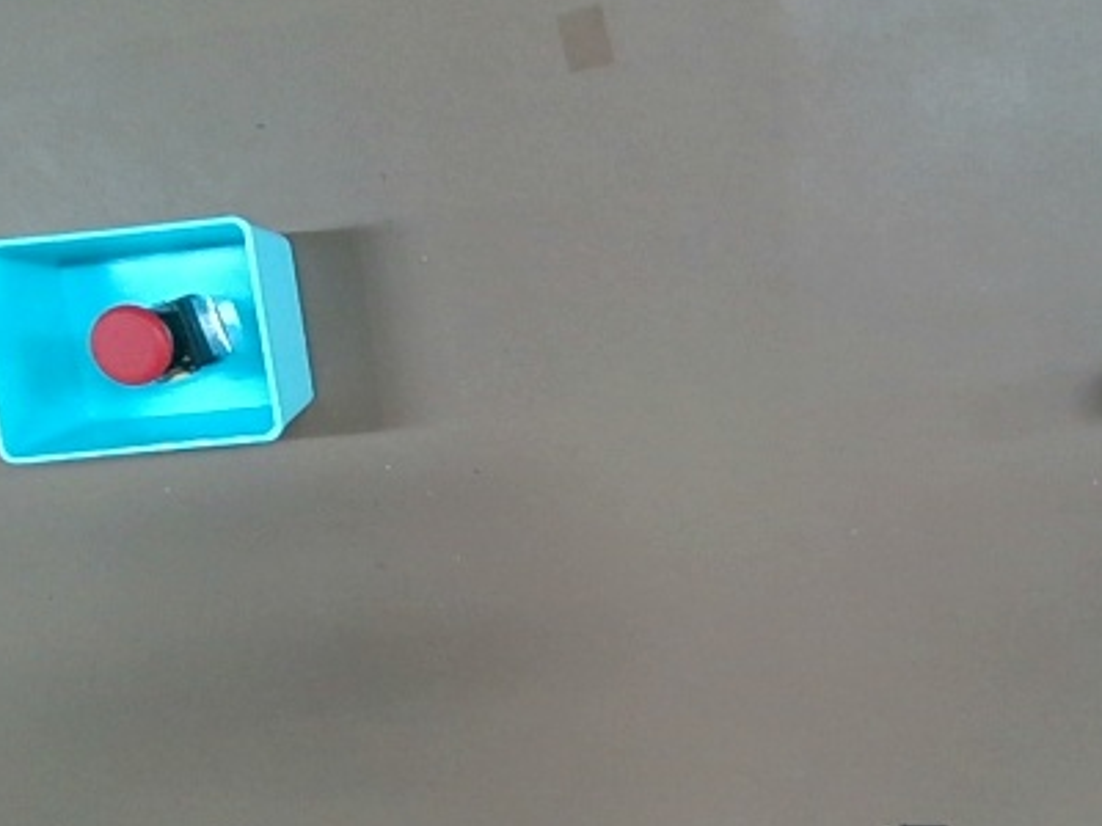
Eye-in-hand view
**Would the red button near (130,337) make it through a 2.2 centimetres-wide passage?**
No

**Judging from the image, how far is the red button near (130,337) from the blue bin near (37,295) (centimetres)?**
That's roughly 8.8 centimetres.

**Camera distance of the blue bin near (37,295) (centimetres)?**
54.9 centimetres.

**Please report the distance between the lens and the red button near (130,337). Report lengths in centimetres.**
It's about 50.5 centimetres away.

